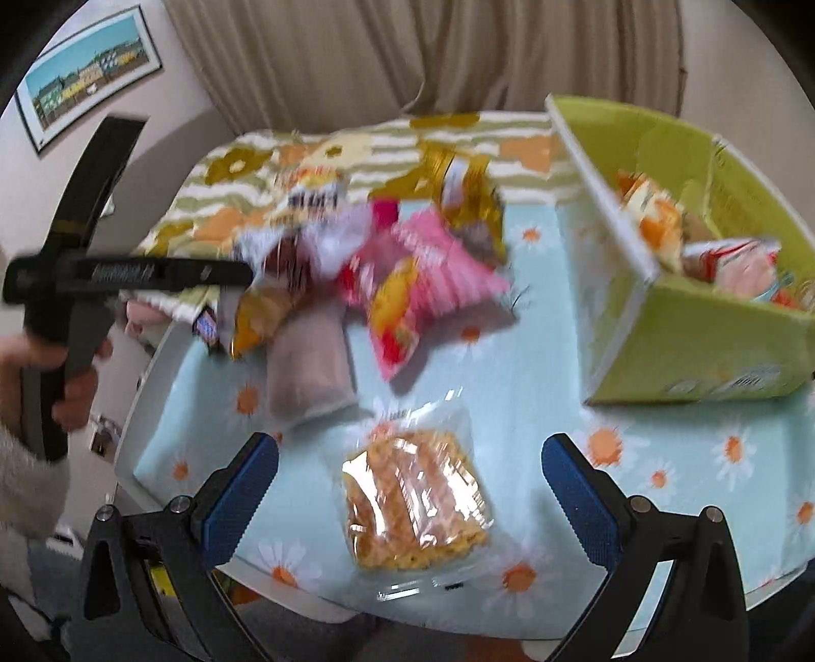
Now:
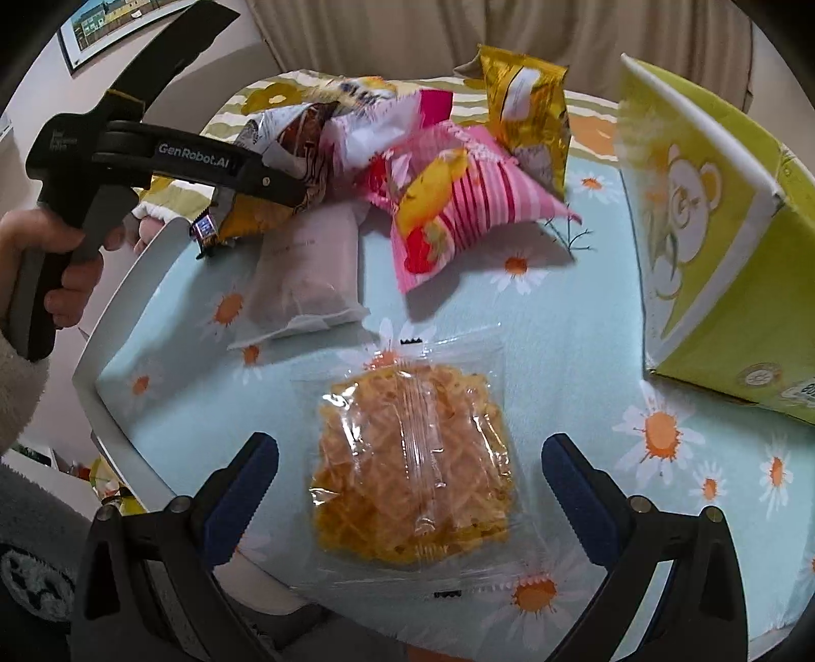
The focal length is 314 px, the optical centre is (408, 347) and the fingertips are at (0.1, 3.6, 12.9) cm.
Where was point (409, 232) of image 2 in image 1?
[382, 334]
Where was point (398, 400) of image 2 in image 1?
[395, 461]
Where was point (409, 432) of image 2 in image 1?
[407, 481]
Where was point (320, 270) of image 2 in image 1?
[319, 369]
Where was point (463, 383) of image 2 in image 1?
[439, 440]
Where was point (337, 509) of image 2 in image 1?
[367, 539]
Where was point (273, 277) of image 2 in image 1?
[283, 378]
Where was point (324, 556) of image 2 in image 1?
[363, 575]
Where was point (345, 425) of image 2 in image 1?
[362, 483]
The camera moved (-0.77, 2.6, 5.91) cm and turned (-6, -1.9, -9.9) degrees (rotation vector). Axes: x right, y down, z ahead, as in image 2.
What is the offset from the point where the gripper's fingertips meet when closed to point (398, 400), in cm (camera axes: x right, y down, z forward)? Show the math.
Same point in image 1: (395, 461)
Lens distortion: too large to triangulate
Depth ≈ 13.6 cm
Right of the camera = (x − centre x) × depth / focal length = (398 − 408) × 13.6 / 314 = -0.4 cm
Down from the camera = (y − centre y) × depth / focal length = (400 − 347) × 13.6 / 314 = 2.3 cm
Offset = (right, down, depth) − fingertips = (-0.4, 2.3, 13.6) − (0.1, 3.6, 12.9) = (-0.5, -1.3, 0.7) cm
Between the fingers? maybe
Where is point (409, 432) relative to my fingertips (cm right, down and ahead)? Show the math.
Same point in image 1: (407, 481)
Lens distortion: too large to triangulate
Depth ≈ 12.9 cm
Right of the camera = (x − centre x) × depth / focal length = (409 − 408) × 12.9 / 314 = 0.0 cm
Down from the camera = (y − centre y) × depth / focal length = (432 − 347) × 12.9 / 314 = 3.5 cm
Offset = (right, down, depth) − fingertips = (0.0, 3.5, 12.9) − (0.1, 3.6, 12.9) = (-0.1, -0.1, 0.0) cm
Between the fingers? yes
